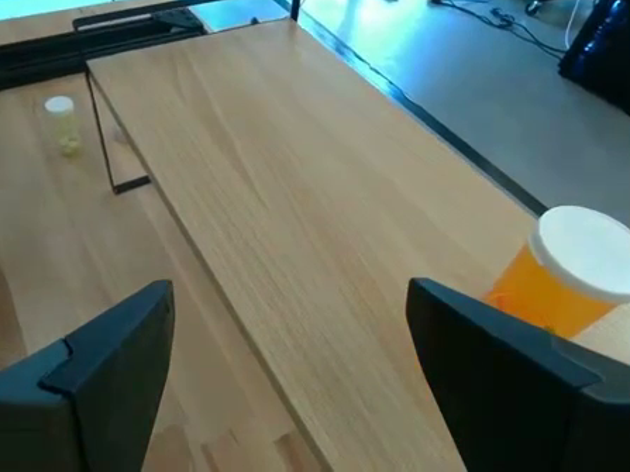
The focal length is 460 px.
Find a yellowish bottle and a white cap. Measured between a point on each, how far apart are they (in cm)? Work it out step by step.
Yellowish bottle: pixel (58, 104), depth: about 46.0 cm
White cap: pixel (588, 248), depth: about 18.0 cm
Offset across the image: about 35.4 cm
Depth offset = 46.0 - 18.0 = 28.0 cm
Distance = sqrt(offset across the image^2 + depth offset^2) = sqrt(35.4^2 + 28.0^2) = 45.1 cm
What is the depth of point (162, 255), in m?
0.42
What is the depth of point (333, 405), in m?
0.20
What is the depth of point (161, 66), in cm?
35.6
